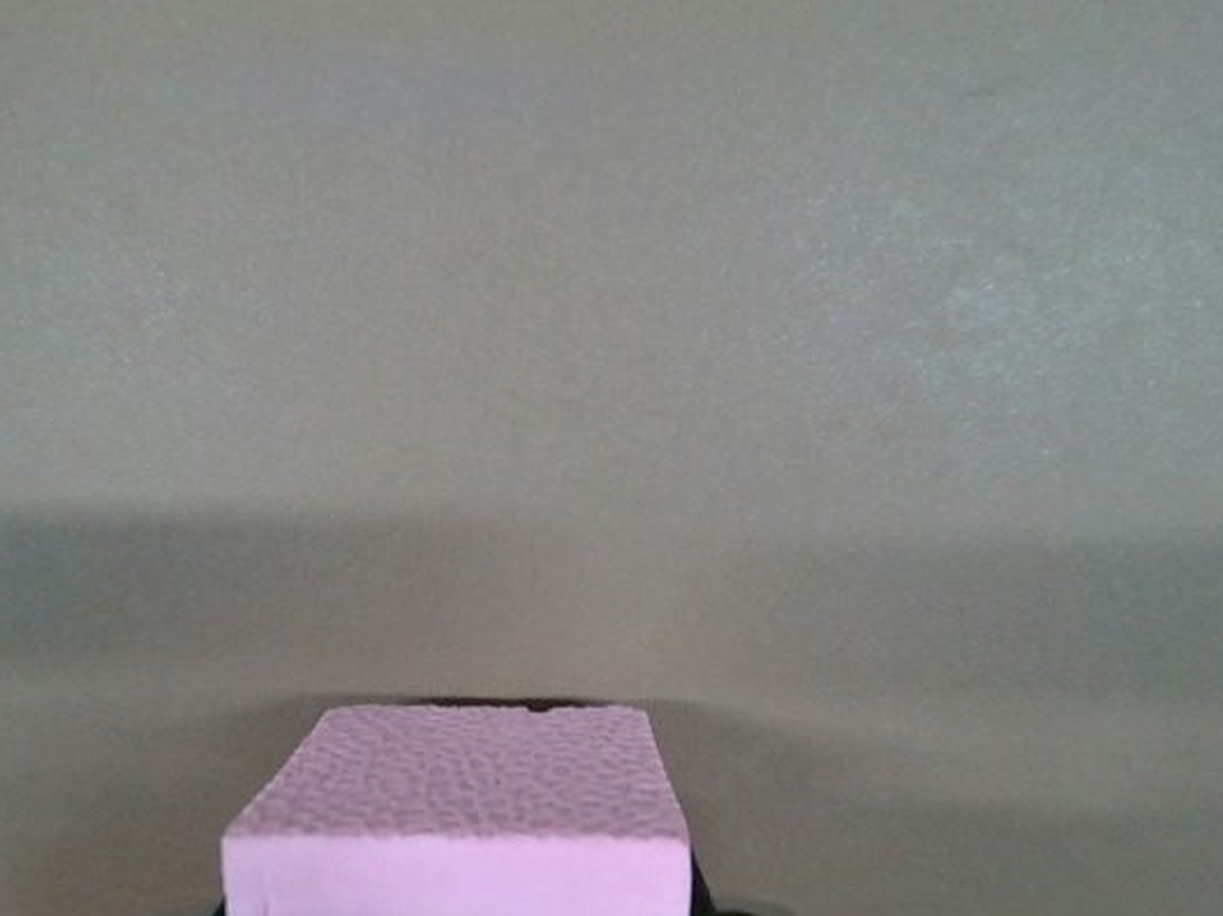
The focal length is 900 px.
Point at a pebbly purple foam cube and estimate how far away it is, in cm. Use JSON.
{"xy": [458, 882], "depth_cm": 11.5}
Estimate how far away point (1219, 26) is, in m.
0.168
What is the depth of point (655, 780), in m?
0.133
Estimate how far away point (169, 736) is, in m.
0.192
